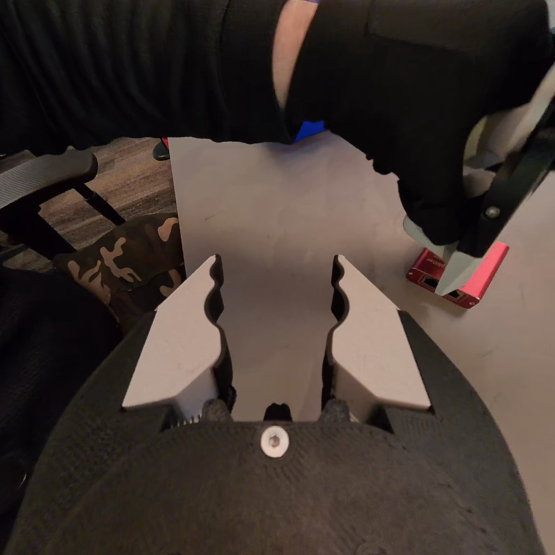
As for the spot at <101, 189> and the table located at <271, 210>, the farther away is the spot at <101, 189>.
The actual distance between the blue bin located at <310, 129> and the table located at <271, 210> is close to 15.7 centimeters.
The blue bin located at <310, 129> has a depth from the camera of 36.8 centimeters.
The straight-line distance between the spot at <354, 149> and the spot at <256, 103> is 25.2 centimeters.
